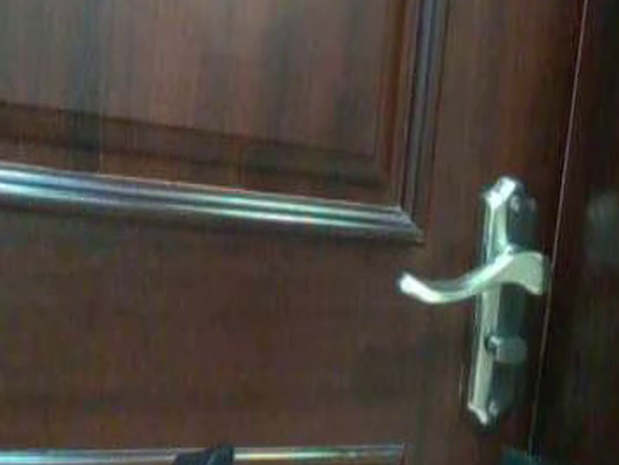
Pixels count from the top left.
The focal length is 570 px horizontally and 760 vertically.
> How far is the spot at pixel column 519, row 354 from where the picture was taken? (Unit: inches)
17
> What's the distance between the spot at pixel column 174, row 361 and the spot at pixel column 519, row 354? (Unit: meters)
0.26
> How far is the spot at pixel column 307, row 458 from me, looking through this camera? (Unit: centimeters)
42
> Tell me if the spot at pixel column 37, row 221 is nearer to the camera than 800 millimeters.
Yes.
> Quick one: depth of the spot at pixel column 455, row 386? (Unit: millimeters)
438
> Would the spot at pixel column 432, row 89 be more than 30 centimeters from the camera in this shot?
Yes.
